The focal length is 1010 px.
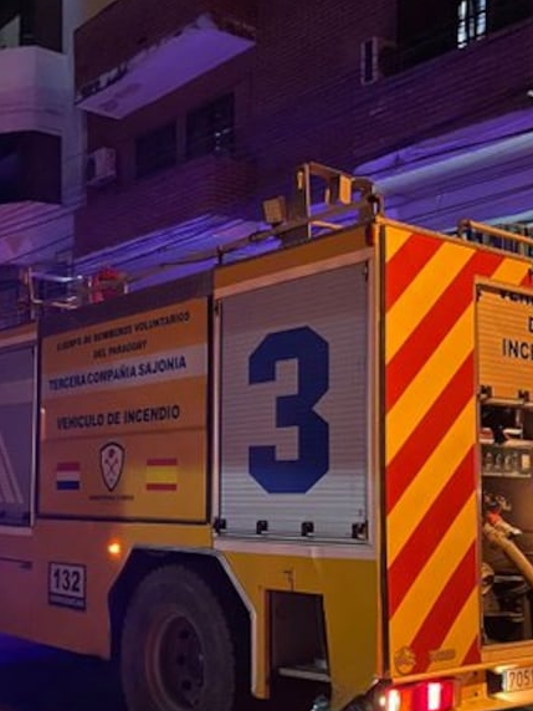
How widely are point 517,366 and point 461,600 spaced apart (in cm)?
143

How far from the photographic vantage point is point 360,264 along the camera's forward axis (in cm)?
521

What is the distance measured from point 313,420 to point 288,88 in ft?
40.4

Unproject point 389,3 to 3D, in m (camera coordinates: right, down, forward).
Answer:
(1.73, -4.96, 14.81)

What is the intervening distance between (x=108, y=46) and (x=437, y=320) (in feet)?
52.5

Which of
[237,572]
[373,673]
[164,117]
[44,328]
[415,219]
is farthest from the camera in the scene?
[164,117]

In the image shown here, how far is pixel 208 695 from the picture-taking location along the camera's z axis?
577 cm

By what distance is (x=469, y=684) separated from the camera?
517cm

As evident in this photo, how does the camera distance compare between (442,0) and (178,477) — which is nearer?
(178,477)

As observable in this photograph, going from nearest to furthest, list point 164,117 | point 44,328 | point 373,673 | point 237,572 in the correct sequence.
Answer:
point 373,673
point 237,572
point 44,328
point 164,117

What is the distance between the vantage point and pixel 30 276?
8.61 meters

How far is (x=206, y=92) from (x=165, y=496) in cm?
1376

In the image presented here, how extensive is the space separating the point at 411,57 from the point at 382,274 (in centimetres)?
1022

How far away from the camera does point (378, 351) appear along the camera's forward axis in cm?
507

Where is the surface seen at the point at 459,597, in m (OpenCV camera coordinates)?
(0.99, 1.25, 5.16)

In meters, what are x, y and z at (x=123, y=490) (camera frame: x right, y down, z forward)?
(-0.96, 0.90, 6.70)

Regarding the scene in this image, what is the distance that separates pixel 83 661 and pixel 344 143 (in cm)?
879

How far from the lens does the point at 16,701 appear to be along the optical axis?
25.3 feet

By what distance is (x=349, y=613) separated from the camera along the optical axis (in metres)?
4.95

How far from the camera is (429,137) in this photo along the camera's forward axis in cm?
1253

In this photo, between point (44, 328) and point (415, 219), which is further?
point (415, 219)

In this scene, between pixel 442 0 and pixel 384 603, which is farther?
pixel 442 0

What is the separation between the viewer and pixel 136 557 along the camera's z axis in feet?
21.5
